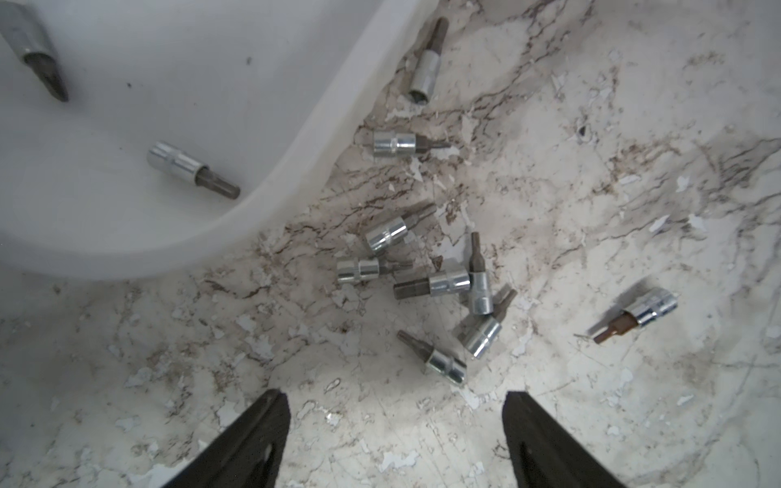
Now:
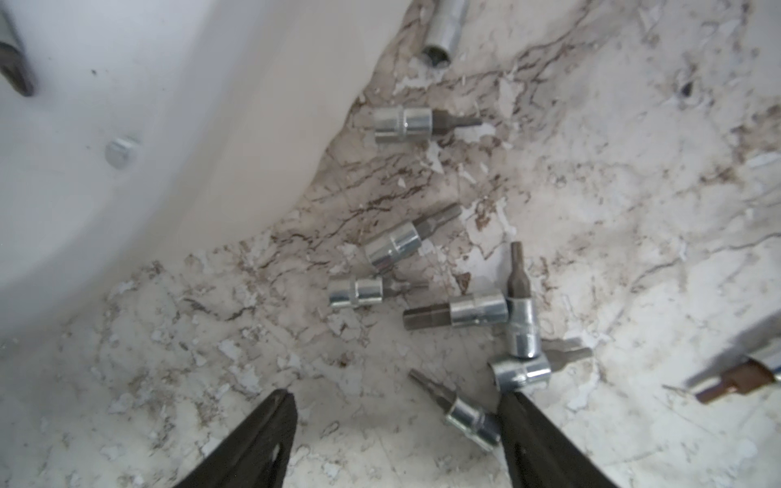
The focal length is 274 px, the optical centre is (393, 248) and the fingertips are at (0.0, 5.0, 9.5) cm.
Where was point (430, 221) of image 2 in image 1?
[413, 216]
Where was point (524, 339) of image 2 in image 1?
[481, 301]
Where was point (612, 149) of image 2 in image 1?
[537, 169]
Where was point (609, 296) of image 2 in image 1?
[538, 272]
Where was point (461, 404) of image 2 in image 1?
[437, 353]
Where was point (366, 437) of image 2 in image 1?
[362, 389]
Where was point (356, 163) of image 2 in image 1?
[356, 171]
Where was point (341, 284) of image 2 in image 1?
[346, 263]
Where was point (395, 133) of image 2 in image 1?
[390, 150]
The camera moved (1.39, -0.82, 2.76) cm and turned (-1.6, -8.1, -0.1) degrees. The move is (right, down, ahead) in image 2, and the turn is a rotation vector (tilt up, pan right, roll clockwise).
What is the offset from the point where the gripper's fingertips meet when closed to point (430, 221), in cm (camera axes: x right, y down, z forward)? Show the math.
Same point in image 1: (413, 216)
Lens distortion: small
Corrected for the turn = (413, 216) rotated by (1.6, 8.1, 0.1) degrees = (453, 208)
Shift in x = 453 - 430 = 23 px
Pixels from centre = 453 - 393 = 60 px
Depth = (focal length * move right - pixels from centre * move ahead) / shift = (274 * 1.39 - 60 * 2.76) / 23 = (380.86 - 165.6) / 23 = 215.26 / 23 = 9.4 cm
Right of the camera = (x - centre x) * depth / focal length = (430 - 393) * 9.4 / 274 = 1.3 cm
Down from the camera = (y - centre y) * depth / focal length = (221 - 248) * 9.4 / 274 = -0.9 cm
Offset = (right, down, depth) - fingertips = (1.3, -0.9, 9.4) - (0.0, 5.0, 9.5) = (1.3, -5.9, -0.1) cm
Would the fingertips close on that exact spot? no
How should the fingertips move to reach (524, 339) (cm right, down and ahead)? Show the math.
Same point in image 1: (481, 301)
Lens distortion: small
Corrected for the turn = (481, 301) rotated by (1.6, 8.1, 0.1) degrees = (525, 296)
Shift in y = 296 - 339 = -43 px
Pixels from centre = 296 - 248 = 48 px
Depth = (focal length * move down - pixels from centre * move ahead) / shift = (274 * (-0.82) - 48 * 2.76) / (-43) = (-224.68 - 132.48) / (-43) = -357.16 / (-43) = 8.3 cm
Right of the camera: about 4.0 cm
Down from the camera: about 2.6 cm
Offset = (right, down, depth) - fingertips = (4.0, 2.6, 8.3) - (0.0, 5.0, 9.5) = (4.0, -2.4, -1.2) cm
Would the fingertips close on that exact spot? no
